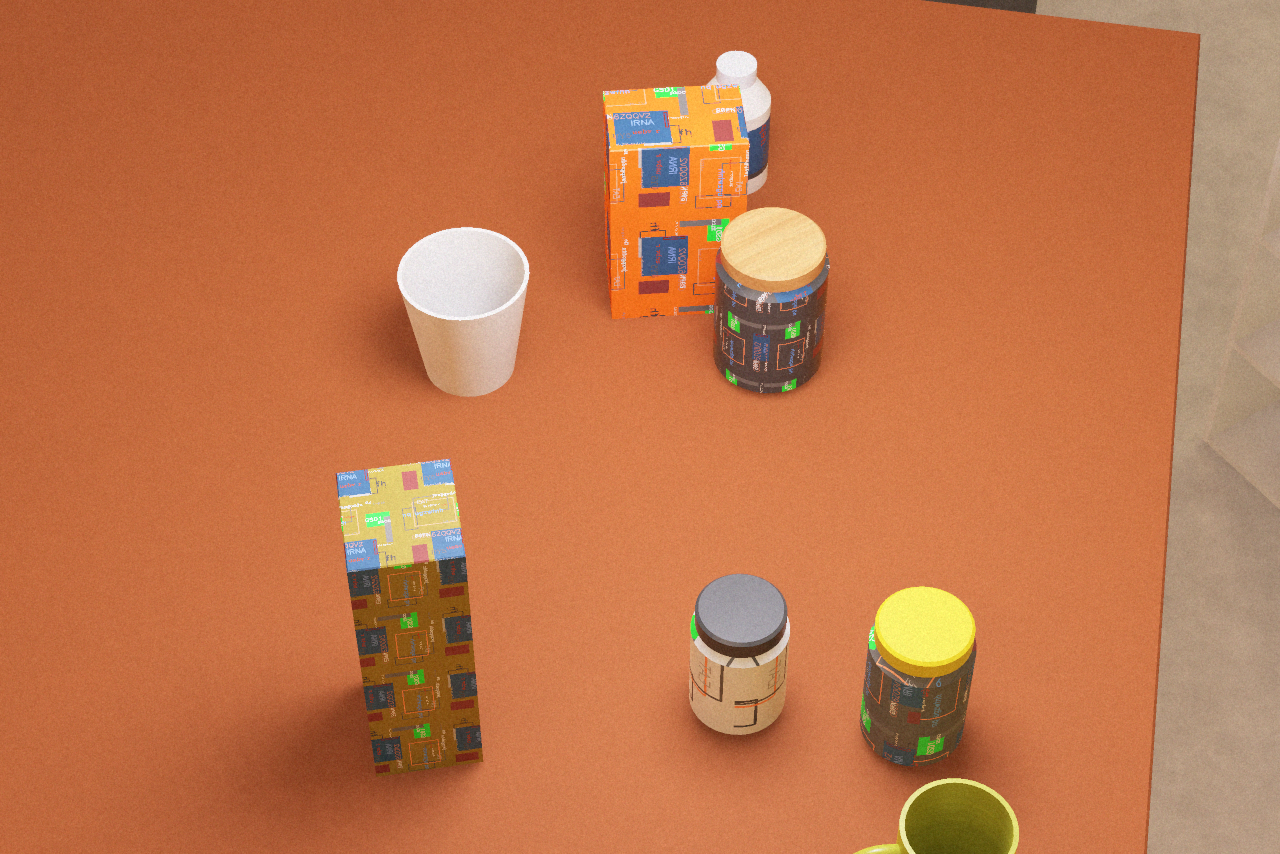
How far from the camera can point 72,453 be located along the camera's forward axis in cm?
169.2

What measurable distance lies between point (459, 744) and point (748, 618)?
0.642 feet

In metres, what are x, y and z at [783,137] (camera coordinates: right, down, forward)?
(0.112, -0.226, 1.910)

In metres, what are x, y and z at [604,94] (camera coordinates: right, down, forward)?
(-0.025, -0.231, 1.695)

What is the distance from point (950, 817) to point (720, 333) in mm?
420

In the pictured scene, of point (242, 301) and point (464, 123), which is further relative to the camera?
point (464, 123)

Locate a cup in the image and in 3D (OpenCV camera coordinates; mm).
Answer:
[465, 289], at (-124, -98, 1741)

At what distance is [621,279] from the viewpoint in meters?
1.75

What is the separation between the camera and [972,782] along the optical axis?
1.41 metres

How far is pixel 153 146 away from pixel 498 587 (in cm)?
52.1

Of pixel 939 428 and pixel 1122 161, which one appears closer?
pixel 939 428

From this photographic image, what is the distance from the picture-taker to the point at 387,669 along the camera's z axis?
4.706 feet

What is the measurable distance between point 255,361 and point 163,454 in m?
0.10

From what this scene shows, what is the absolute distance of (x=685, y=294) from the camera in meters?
1.76

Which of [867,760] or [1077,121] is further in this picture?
[1077,121]

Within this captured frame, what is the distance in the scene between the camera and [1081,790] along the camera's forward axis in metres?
1.51

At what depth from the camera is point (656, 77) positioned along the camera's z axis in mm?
1958

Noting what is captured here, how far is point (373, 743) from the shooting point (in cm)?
148.7
